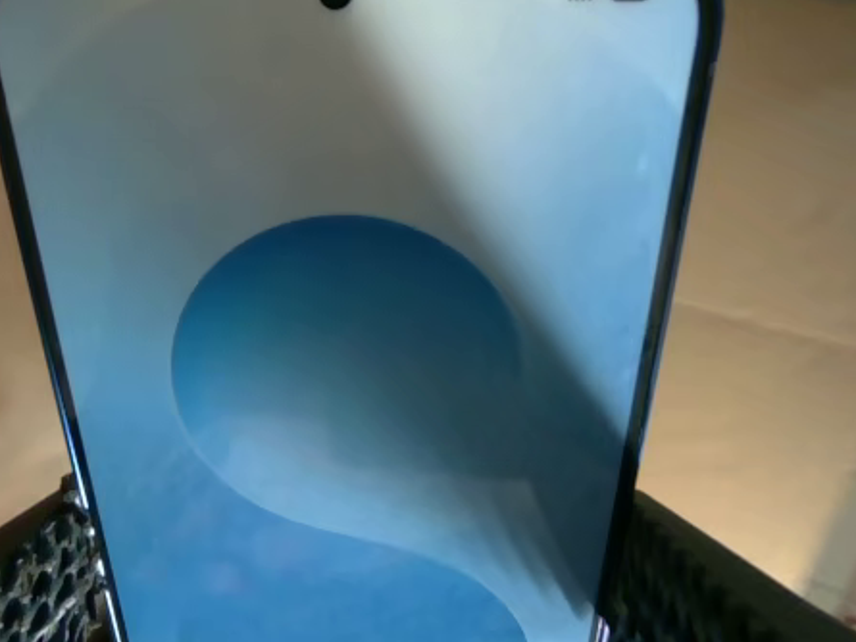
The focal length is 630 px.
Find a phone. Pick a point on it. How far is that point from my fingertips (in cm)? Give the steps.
Where the fingertips would meet: pixel (350, 521), depth ≈ 9.5 cm
Phone: pixel (349, 148), depth ≈ 6.8 cm
Forward = object depth - fingertip depth = 6.8 - 9.5 = -2.7 cm
Right of the fingertips ≈ 0.0 cm
Down from the fingertips ≈ -5.0 cm
Total distance = √(forward² + right² + down²) = √((-2.7)² + 0.0² + (-5.0)²) = 5.7 cm
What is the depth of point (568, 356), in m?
0.075
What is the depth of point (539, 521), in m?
0.084
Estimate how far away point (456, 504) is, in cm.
8.4
